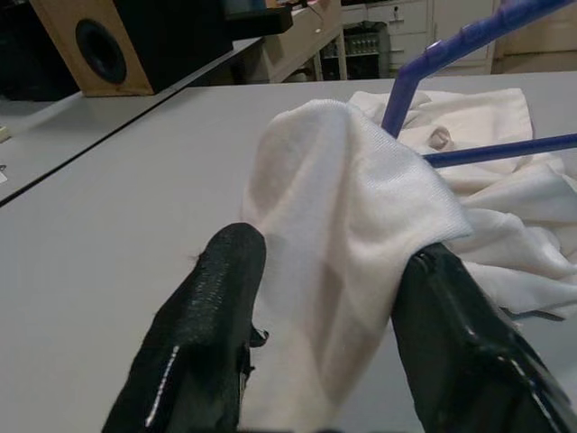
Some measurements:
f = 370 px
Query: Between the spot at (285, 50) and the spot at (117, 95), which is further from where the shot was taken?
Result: The spot at (285, 50)
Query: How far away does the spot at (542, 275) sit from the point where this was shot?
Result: 182 millimetres
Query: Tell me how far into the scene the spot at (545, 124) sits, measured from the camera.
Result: 336 millimetres
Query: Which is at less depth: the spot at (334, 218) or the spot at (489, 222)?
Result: The spot at (334, 218)
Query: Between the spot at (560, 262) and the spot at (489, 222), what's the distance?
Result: 44 millimetres
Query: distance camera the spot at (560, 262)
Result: 181 millimetres
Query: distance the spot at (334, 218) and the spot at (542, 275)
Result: 140 millimetres
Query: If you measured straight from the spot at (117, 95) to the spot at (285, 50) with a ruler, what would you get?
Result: 457 millimetres
